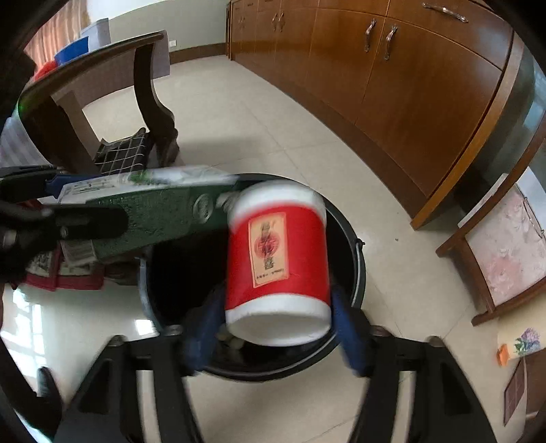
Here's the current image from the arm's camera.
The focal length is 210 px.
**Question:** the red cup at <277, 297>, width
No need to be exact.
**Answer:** 53 millimeters.

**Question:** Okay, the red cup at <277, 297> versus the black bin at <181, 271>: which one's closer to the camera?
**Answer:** The red cup.

